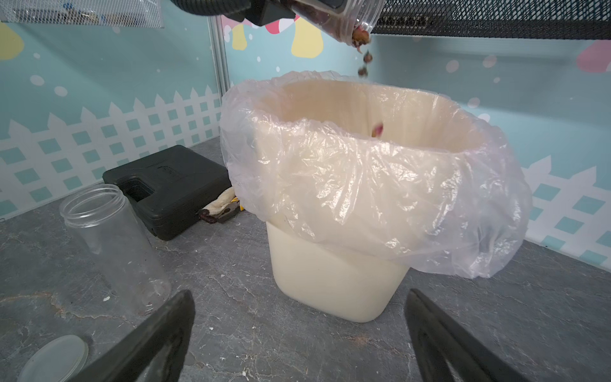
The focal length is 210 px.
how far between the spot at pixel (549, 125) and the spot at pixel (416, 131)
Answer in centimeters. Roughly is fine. around 33 centimeters
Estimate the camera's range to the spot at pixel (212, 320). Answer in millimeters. around 305 millimeters
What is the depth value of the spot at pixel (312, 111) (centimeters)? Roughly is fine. around 32 centimeters
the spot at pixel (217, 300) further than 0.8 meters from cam no
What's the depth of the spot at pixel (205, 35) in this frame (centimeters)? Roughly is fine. around 73 centimeters
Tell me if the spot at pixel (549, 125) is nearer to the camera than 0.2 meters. no
